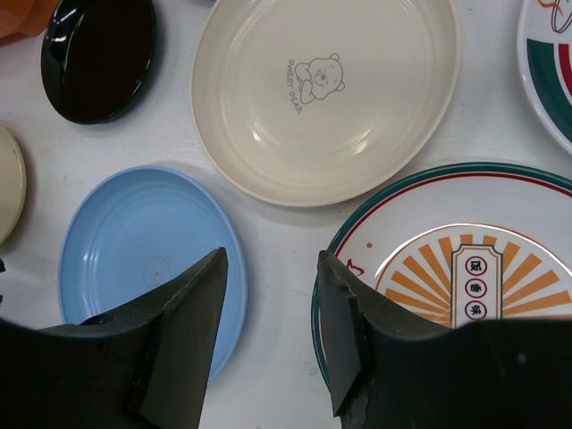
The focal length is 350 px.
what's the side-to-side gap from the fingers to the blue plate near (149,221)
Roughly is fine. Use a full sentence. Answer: The left/right gap between the gripper fingers and the blue plate near (149,221) measures 12 cm to the left.
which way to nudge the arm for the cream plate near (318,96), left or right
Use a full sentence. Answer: Relative to the gripper, the cream plate near (318,96) is on the right.
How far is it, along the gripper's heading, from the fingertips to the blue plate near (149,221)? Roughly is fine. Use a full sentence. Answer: The approach depth from the fingertips to the blue plate near (149,221) is about 12 cm.
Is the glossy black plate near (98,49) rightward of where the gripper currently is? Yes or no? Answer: no
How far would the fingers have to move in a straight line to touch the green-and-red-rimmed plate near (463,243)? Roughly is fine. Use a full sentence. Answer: From the end effector fingertips to the green-and-red-rimmed plate near (463,243) it is 14 cm.
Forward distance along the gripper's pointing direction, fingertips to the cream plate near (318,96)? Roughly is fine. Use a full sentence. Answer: The along-axis distance from the fingertips to the cream plate near (318,96) works out to 16 cm.
